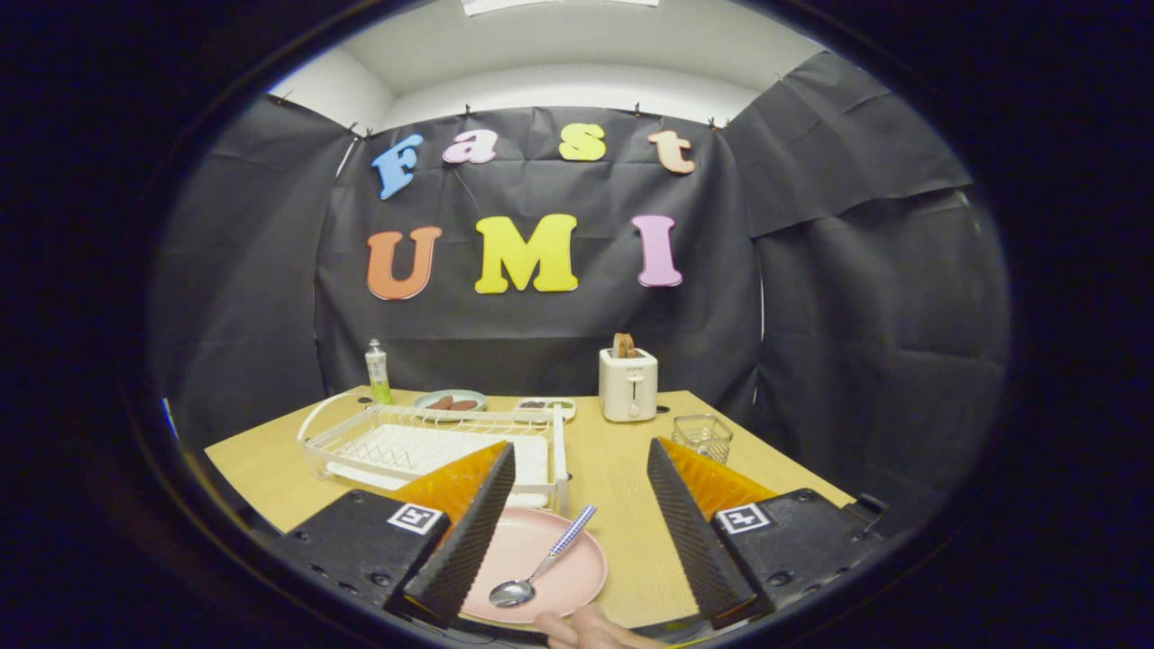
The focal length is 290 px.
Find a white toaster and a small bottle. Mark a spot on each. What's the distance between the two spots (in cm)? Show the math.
White toaster: pixel (627, 375), depth ≈ 61.8 cm
Small bottle: pixel (374, 357), depth ≈ 58.8 cm
Difference across the image ≈ 62.3 cm
Depth difference = 61.8 − 58.8 = 3.0 cm
Straight-line distance = √(difference across the image² + depth difference²) = √(62.3² + 3.0²) = 62.4 cm
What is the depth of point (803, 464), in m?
0.632
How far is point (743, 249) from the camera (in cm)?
96.5
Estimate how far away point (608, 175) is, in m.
0.940
